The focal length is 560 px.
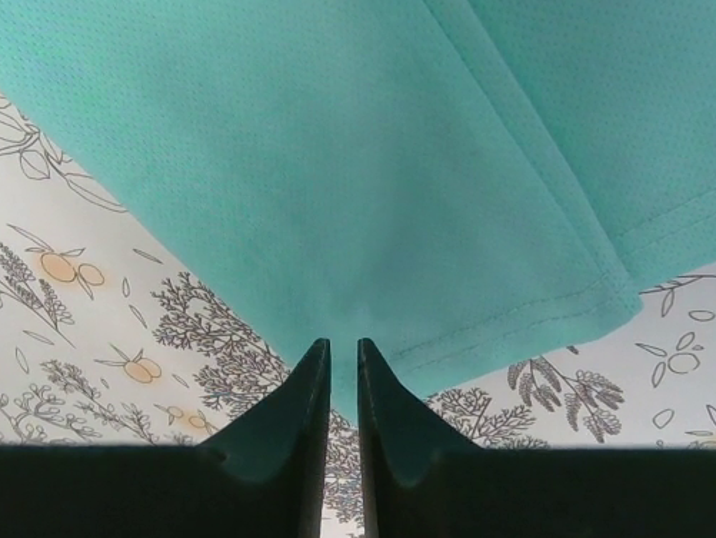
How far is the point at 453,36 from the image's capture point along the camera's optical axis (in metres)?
0.118

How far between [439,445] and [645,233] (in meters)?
0.090

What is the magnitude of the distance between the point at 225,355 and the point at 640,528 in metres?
0.167

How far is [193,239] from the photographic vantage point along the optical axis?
0.158 m

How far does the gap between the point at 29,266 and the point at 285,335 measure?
85mm

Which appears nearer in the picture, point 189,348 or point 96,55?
point 96,55

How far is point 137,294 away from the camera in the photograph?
0.175 metres

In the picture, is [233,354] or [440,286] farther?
[233,354]

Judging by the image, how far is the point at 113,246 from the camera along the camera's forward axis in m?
0.164

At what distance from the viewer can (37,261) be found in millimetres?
173

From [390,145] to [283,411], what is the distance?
6.9cm

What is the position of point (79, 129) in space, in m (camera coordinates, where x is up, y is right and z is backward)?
(0.036, -0.071, -0.141)

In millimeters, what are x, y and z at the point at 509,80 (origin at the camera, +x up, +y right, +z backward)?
(41, 33, -122)

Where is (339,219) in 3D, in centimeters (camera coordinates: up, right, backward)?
(1.3, -0.5, -14.7)

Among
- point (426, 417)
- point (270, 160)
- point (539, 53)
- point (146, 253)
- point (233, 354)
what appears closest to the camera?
point (426, 417)

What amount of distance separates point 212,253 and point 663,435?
150 millimetres

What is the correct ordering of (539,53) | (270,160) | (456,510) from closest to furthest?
(456,510) → (539,53) → (270,160)

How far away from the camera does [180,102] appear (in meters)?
0.134

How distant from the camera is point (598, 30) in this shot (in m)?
0.114

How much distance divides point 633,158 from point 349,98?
0.066 m

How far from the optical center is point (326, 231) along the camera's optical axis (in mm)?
149

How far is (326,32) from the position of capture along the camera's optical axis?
0.120m
